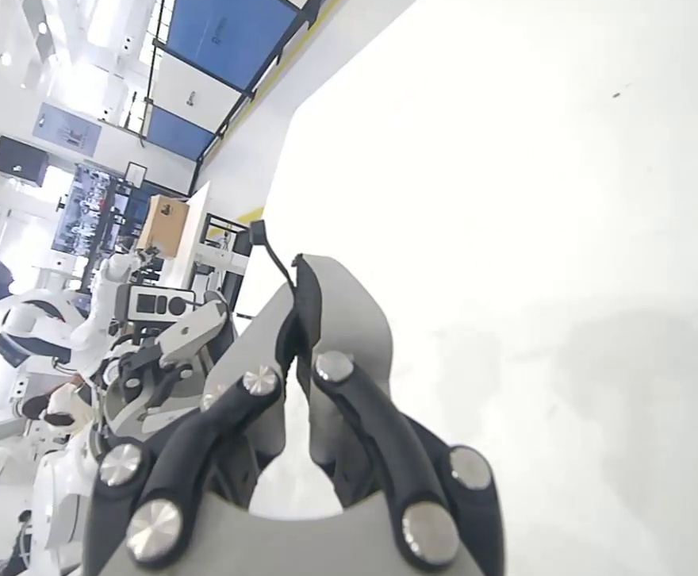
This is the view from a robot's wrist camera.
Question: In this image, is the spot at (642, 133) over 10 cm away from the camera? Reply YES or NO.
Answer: YES

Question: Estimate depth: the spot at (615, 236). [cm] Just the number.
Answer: 19.5

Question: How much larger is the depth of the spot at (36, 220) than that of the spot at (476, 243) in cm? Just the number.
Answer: 390.0

